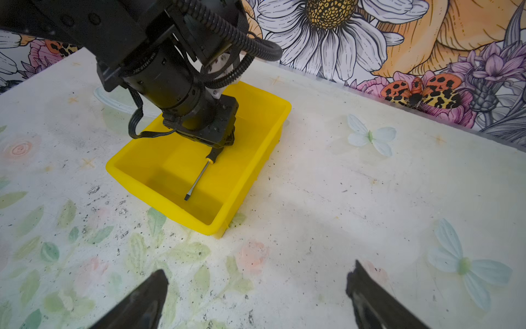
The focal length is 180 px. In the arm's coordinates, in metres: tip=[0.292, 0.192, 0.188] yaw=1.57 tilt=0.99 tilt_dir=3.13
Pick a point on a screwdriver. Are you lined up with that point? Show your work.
Screwdriver: at (211, 158)
Spot straight below the gripper: (254, 283)
Error right in the image ≈ -0.078 m
Error up in the image ≈ 0.181 m
Image right, in the arm's axes = (cos(yaw), sin(yaw)) = (cos(1.57), sin(1.57)) = (0.001, 1.000)
Image up, in the arm's axes = (-sin(yaw), cos(yaw)) = (-1.000, 0.001)
Move = error right × image right + error up × image up = -0.078 × (0.001, 1.000) + 0.181 × (-1.000, 0.001) = (-0.181, -0.078) m
Target = tip + move = (0.292, 0.192) + (-0.181, -0.078) = (0.111, 0.114) m
Distance to move = √((-0.181)² + (-0.078)²) = 0.197 m
Lined up (within 0.02 m)? 0.197 ≥ 0.02, so no
